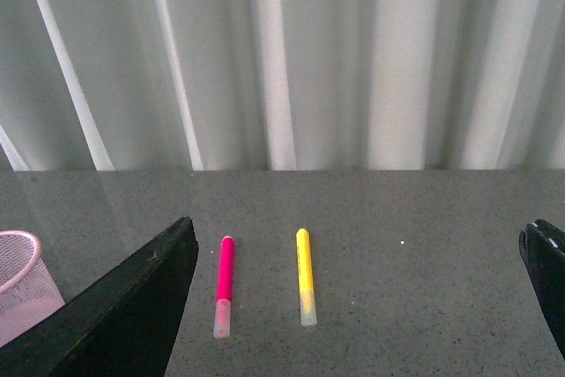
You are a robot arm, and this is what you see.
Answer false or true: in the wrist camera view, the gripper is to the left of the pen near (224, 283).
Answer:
false
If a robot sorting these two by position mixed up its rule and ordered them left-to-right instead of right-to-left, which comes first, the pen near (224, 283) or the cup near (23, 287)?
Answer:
the cup
